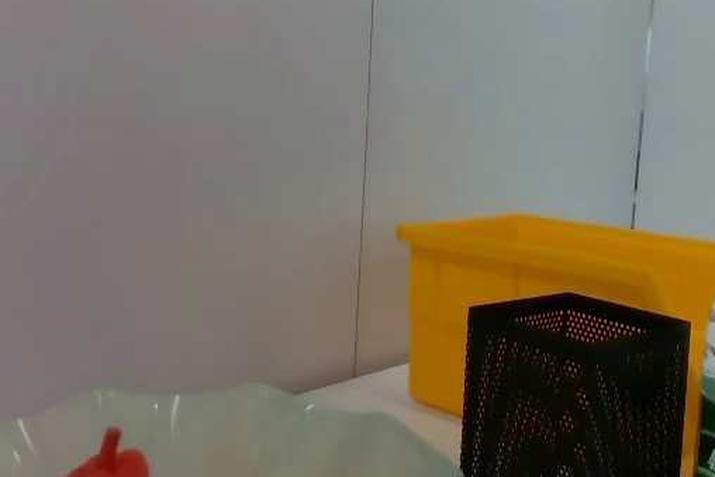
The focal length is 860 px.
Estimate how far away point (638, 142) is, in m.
0.91
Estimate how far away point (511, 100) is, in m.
0.74
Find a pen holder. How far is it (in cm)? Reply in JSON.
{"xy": [573, 403], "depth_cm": 33.7}
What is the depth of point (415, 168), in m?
0.66
